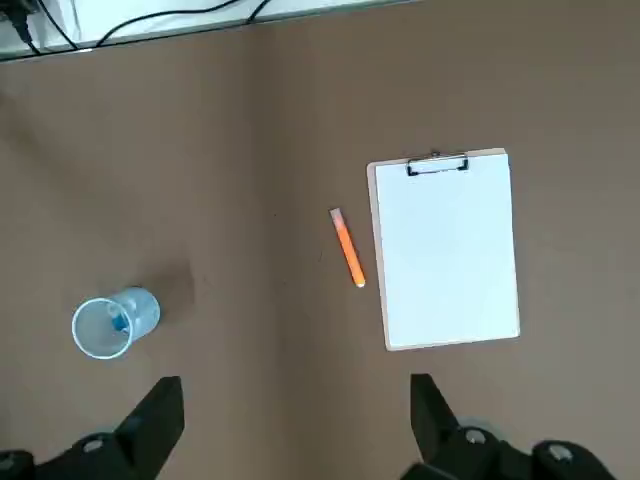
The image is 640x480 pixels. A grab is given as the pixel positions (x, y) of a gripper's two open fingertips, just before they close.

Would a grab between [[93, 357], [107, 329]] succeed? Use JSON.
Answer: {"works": true}

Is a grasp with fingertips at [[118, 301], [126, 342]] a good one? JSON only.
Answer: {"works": false, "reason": "too_narrow"}

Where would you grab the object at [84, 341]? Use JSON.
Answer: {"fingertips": [[113, 292], [131, 350]]}

